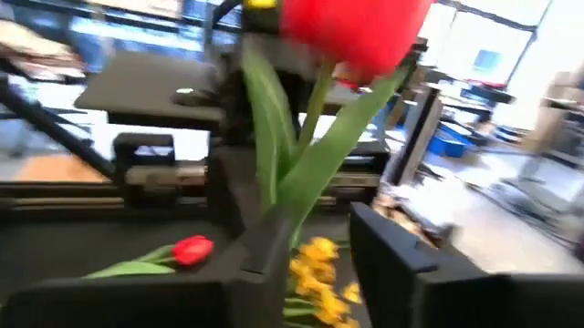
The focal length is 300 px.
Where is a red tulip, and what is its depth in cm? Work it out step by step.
Pixel: (193, 249)
Endpoints: (188, 238), (199, 260)
Size in the image = sqrt((199 - 188)^2 + (260 - 238)^2) = 25 px
Real size: about 3.7 cm
Depth = focal length * real size / size in the image = 300 * 3.7 / 25 = 44.4 cm
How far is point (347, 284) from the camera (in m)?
0.457
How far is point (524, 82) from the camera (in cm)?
403.9
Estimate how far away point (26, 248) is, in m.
0.395
